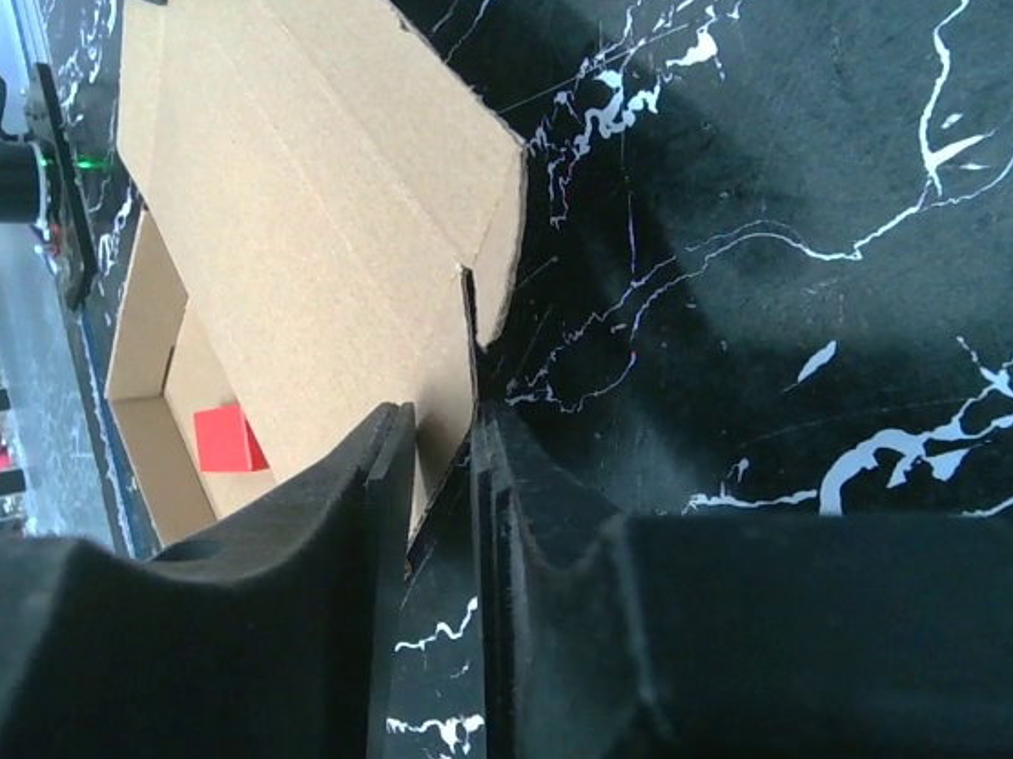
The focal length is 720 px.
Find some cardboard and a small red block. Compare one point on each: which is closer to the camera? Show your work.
Cardboard: pixel (325, 179), depth ≈ 18.1 cm
Small red block: pixel (228, 445), depth ≈ 30.6 cm
Depths: 18.1 < 30.6
Closer: cardboard
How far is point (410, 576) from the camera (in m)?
0.243
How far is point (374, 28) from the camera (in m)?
0.154
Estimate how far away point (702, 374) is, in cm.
15.3
